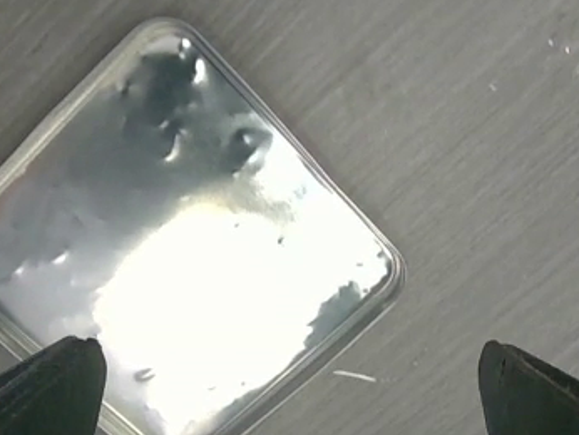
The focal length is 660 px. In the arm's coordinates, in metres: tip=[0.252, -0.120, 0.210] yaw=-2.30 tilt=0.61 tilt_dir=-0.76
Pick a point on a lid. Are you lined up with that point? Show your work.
Lid: pixel (169, 243)
Going straight down, the gripper lands at: (284, 206)
Offset right in the image ~ -0.059 m
Offset up in the image ~ -0.019 m
Image right, in the arm's axes = (cos(yaw), sin(yaw)) = (cos(-2.30), sin(-2.30)) = (-0.666, -0.746)
Image up, in the arm's axes = (-sin(yaw), cos(yaw)) = (0.746, -0.666)
Move = offset right * image right + offset up * image up = -0.059 * (-0.666, -0.746) + (-0.019) * (0.746, -0.666) = (0.025, 0.057) m
Target = tip + move = (0.252, -0.120) + (0.025, 0.057) = (0.277, -0.063) m
Distance to move = sqrt(0.025**2 + 0.057**2) = 0.062 m
Lined up (within 0.02 m)? 0.062 >= 0.02, so no
